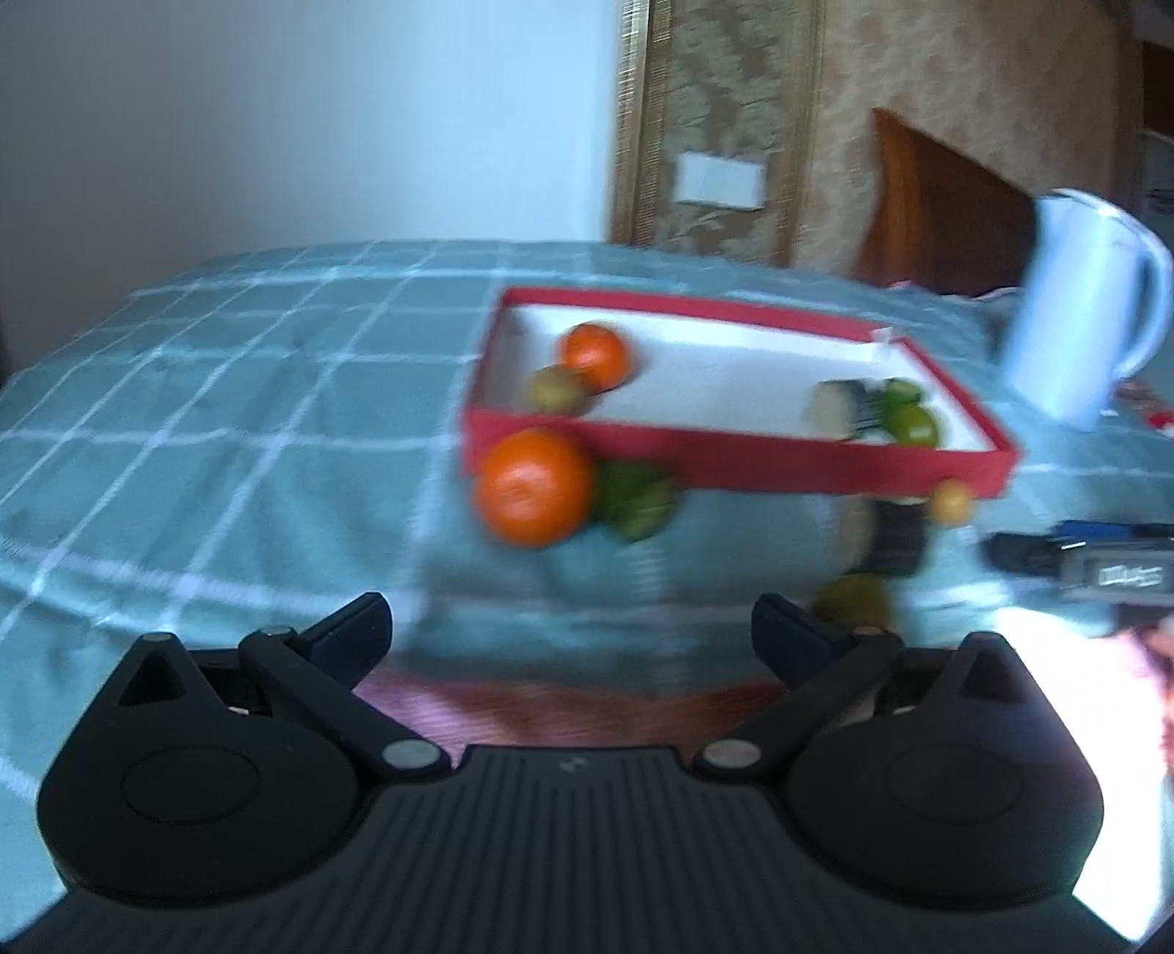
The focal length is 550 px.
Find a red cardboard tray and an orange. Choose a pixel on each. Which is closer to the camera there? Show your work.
Red cardboard tray: pixel (715, 402), depth: about 31.5 cm
Orange: pixel (536, 485), depth: about 19.0 cm
Comparison: 19.0 < 31.5
Closer: orange
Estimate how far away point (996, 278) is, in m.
1.134
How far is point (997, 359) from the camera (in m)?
0.458
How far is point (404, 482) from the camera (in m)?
0.236
